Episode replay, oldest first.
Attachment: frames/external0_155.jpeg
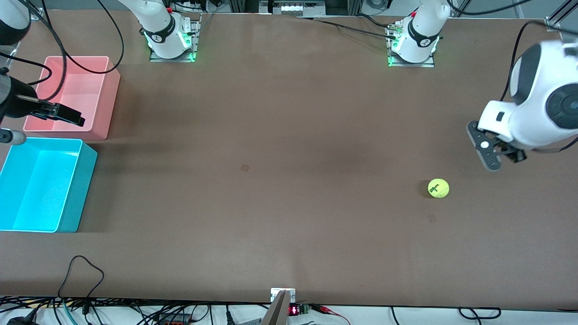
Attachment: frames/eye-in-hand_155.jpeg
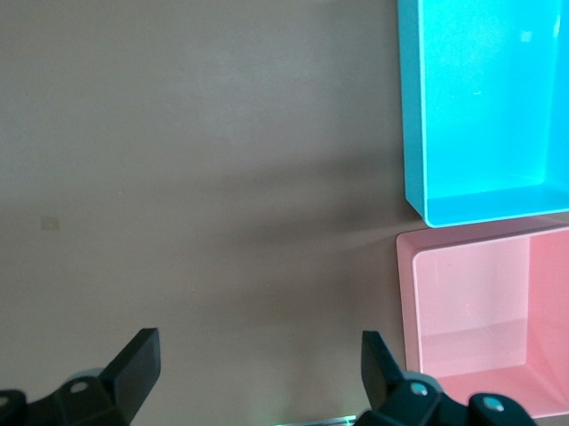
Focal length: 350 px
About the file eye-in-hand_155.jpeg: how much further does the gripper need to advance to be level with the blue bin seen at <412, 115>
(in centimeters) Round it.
31
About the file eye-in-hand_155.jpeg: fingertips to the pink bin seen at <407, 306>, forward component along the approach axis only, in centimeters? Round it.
36
